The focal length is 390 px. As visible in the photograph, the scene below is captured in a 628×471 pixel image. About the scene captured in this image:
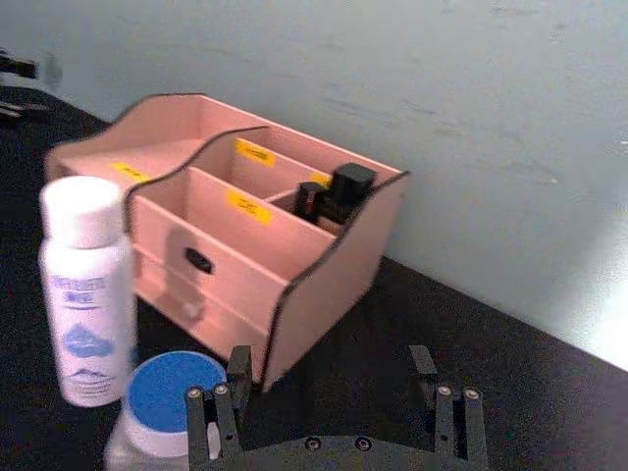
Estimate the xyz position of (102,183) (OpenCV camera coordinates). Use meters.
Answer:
(-0.110, -0.027, 0.201)

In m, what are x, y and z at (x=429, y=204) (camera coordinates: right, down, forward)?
(0.142, -0.038, 0.467)

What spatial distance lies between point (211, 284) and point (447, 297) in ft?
0.93

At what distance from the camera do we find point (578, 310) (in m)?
0.42

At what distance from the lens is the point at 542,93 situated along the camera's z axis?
372 millimetres

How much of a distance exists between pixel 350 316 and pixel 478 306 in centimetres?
16.9

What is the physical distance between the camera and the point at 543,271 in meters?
0.43

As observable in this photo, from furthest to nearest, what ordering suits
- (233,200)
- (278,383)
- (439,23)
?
(439,23)
(233,200)
(278,383)

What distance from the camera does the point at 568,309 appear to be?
42.8 cm

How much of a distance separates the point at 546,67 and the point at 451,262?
0.755 ft

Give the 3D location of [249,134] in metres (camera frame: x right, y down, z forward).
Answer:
(-0.064, -0.105, 0.402)

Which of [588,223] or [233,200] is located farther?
[588,223]

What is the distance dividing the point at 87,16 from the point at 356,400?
74.8cm

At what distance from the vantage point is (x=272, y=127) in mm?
424

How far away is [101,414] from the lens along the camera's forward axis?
24.2cm

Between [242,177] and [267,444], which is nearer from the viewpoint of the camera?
[267,444]

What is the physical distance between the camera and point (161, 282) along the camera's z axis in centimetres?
33.9

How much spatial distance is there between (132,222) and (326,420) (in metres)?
0.22

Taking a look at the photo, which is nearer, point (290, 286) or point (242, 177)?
point (290, 286)

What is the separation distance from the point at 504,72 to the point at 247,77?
32.5cm

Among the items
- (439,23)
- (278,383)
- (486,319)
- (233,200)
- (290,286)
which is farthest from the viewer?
(486,319)

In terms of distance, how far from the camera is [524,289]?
444mm

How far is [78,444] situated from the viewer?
22.4 centimetres
